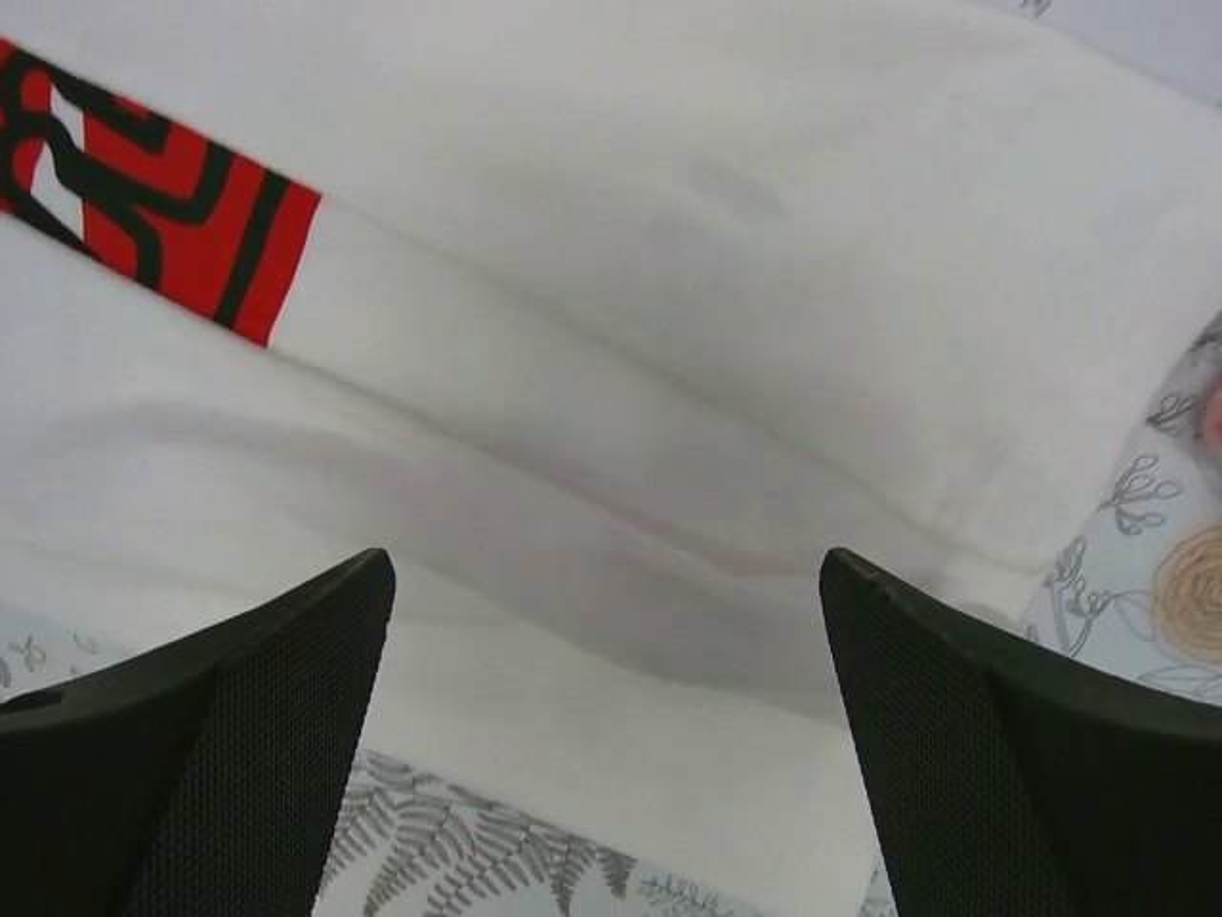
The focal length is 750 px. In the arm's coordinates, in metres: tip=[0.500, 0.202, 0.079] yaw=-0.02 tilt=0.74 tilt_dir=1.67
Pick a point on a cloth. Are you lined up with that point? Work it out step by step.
Cloth: at (650, 440)
Spot straight below the gripper: (630, 506)
Gap right in the picture ≈ 0.005 m
Gap up in the picture ≈ 0.018 m
Picture right, in the arm's axes = (cos(yaw), sin(yaw)) = (cos(-0.02), sin(-0.02)) = (1.000, -0.020)
Picture up, in the arm's axes = (-sin(yaw), cos(yaw)) = (0.020, 1.000)
Move = gap right * picture right + gap up * picture up = 0.005 * (1.000, -0.020) + 0.018 * (0.020, 1.000) = (0.005, 0.018) m
New position = tip + move = (0.500, 0.202) + (0.005, 0.018) = (0.505, 0.220) m
Length of the move = sqrt(0.005^2 + 0.018^2) = 0.019 m
Lined up (within 0.02 m)? 0.019 < 0.02, so yes
